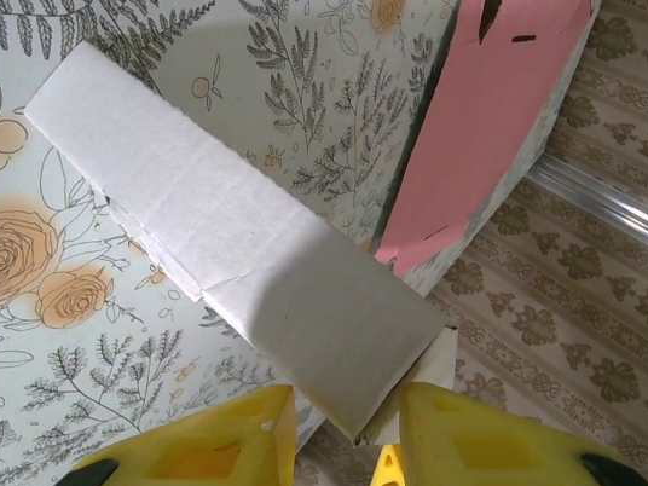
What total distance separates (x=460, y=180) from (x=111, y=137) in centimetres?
36.4

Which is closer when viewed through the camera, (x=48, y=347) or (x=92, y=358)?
(x=48, y=347)

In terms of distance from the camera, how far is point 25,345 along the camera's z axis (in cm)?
18.6

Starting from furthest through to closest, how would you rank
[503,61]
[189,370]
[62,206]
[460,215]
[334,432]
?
[334,432]
[460,215]
[503,61]
[189,370]
[62,206]

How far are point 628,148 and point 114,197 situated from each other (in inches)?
31.44

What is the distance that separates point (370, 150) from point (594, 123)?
575mm

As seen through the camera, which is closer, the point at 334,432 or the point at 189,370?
the point at 189,370

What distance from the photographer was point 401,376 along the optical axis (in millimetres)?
88

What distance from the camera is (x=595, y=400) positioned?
0.686 m

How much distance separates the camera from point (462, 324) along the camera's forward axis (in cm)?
77.2

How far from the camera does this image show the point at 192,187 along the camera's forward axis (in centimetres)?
11.1

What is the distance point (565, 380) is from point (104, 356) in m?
0.690

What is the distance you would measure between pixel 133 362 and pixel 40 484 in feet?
0.257

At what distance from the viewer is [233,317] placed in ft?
0.328

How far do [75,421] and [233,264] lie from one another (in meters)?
0.191

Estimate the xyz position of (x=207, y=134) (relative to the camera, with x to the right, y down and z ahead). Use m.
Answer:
(-0.028, -0.026, 0.115)

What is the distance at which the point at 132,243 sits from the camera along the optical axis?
19.7 cm

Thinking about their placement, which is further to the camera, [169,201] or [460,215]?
[460,215]

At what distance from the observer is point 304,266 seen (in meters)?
0.099

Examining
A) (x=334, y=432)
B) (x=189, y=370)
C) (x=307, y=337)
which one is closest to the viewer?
(x=307, y=337)

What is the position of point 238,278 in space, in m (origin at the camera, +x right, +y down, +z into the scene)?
(-0.018, 0.008, 0.102)

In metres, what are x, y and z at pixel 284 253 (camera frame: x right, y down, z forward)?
(-0.008, 0.002, 0.101)

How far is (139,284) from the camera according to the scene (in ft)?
0.707
